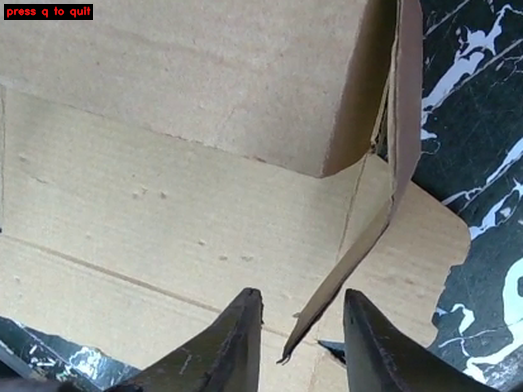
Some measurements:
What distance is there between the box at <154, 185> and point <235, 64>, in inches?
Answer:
5.0 inches
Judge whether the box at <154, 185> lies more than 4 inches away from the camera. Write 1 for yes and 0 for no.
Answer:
1
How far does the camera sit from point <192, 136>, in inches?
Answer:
4.5 inches
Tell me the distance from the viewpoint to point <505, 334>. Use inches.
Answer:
7.4 inches
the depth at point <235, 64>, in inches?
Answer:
4.3 inches
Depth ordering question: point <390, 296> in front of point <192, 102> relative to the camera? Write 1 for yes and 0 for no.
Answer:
0
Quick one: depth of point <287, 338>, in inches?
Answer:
8.7 inches
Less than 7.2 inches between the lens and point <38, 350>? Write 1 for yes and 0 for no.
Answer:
0
